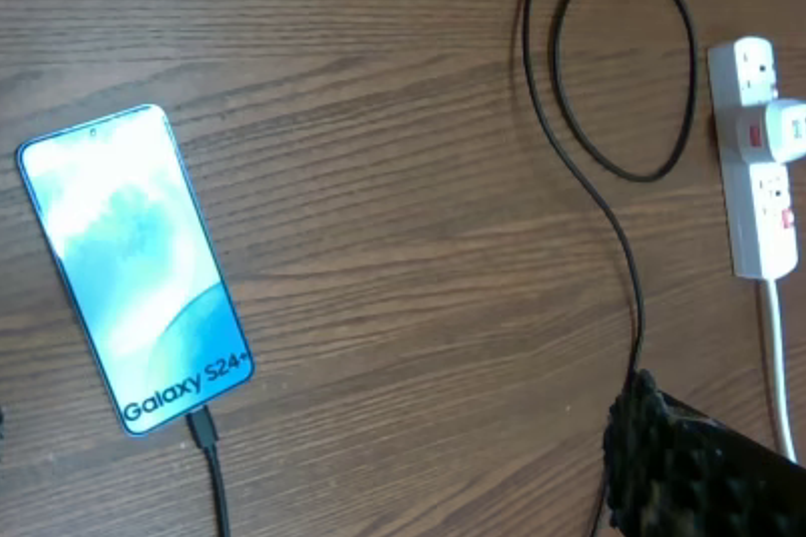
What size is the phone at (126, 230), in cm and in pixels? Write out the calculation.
Physical span ≈ 15.7 cm
Opposite edges: (86, 124), (194, 409)
Span in the image = √((194 − 86)² + (409 − 124)²) = 305 px
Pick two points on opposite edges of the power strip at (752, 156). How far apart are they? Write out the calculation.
Physical span ≈ 20.4 cm
Opposite edges: (738, 40), (768, 278)
Span in the image = √((768 − 738)² + (278 − 40)²) = 240 px
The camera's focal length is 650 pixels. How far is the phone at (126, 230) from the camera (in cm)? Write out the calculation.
Depth = focal length × physical span ÷ span in the image = 650 × 15.7 ÷ 305 = 33.5 cm
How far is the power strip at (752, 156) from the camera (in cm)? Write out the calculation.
Depth = focal length × physical span ÷ span in the image = 650 × 20.4 ÷ 240 = 55.2 cm
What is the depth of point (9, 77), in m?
0.315
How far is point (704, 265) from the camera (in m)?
0.550
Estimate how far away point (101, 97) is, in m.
0.334
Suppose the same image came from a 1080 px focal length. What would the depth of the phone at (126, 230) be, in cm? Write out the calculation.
Depth = focal length × physical span ÷ span in the image = 1080 × 15.7 ÷ 305 = 55.6 cm
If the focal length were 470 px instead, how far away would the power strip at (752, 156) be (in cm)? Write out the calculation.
Depth = focal length × physical span ÷ span in the image = 470 × 20.4 ÷ 240 = 40.0 cm
